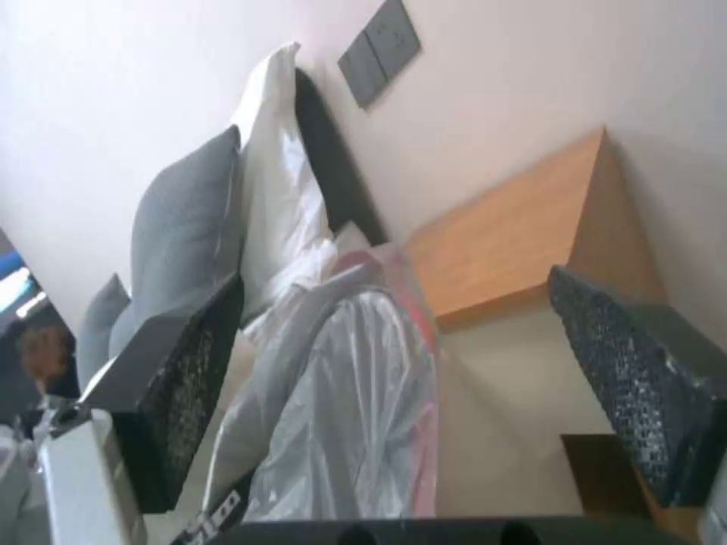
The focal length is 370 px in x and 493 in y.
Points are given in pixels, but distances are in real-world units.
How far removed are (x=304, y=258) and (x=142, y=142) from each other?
99.2cm

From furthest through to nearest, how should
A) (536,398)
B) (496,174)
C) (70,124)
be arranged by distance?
(70,124), (496,174), (536,398)

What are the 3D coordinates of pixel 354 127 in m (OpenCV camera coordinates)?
(-0.022, -0.242, 0.829)

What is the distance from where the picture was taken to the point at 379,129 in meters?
0.80

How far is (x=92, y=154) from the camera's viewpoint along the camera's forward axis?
162.1cm

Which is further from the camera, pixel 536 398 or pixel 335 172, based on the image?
pixel 335 172

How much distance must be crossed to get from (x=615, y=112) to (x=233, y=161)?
685 mm

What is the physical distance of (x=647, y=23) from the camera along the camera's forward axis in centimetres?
50.1

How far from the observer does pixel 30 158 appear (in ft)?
6.89

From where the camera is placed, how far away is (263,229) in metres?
0.77

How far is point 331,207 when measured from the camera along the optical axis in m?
0.86

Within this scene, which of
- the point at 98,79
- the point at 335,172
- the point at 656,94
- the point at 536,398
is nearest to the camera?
the point at 536,398

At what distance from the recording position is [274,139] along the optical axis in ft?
2.61

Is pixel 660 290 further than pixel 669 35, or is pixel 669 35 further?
pixel 660 290

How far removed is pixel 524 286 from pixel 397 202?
1.639ft

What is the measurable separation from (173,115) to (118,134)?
0.42 metres

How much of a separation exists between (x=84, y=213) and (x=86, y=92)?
78.8cm

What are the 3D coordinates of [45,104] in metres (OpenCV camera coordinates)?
(-1.468, -0.575, 1.679)

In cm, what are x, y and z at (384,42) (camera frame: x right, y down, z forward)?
(3.8, -33.1, 70.9)

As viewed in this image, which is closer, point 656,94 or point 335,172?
point 656,94

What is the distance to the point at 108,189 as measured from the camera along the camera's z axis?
168.9 centimetres

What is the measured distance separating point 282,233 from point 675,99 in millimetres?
676

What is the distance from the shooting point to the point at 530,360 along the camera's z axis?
0.43 metres
